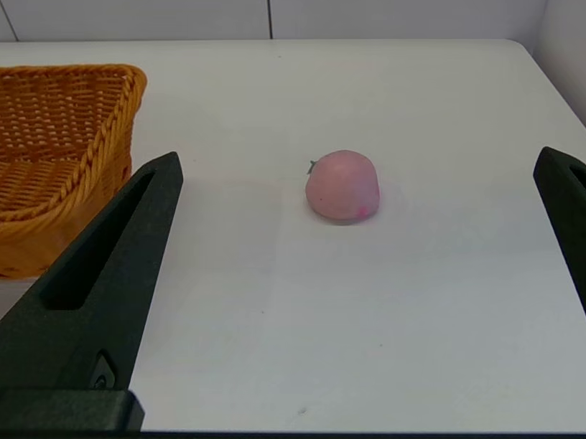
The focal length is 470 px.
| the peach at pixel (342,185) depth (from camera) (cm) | 38.1 |
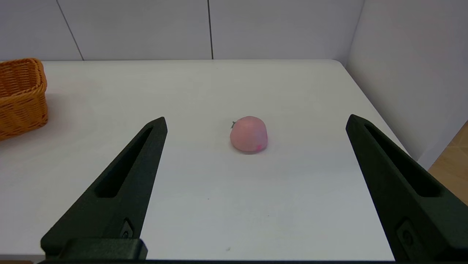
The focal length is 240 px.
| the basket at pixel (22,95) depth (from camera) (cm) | 41.9 |
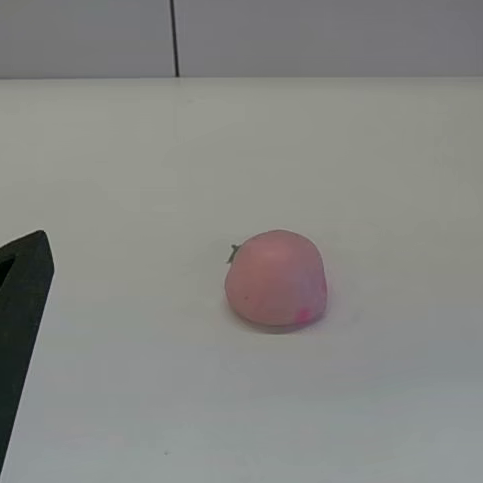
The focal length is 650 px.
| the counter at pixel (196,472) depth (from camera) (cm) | 32.8 |
